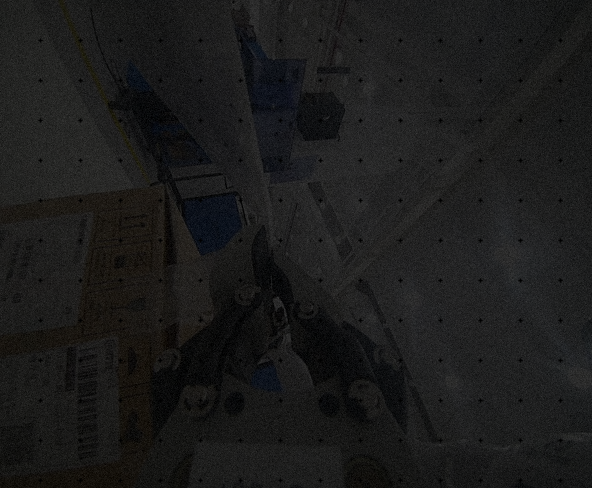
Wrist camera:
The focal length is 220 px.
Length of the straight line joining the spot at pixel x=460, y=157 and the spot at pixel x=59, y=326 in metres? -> 5.11
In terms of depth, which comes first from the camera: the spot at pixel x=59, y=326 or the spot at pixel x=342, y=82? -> spot at pixel x=59, y=326
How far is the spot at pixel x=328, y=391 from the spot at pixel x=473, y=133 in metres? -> 5.18
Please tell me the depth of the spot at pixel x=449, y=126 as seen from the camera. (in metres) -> 3.81
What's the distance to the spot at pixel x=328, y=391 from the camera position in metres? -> 0.06
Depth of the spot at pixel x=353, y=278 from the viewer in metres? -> 5.53
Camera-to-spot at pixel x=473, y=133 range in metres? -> 3.57
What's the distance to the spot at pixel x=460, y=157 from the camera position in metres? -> 3.72
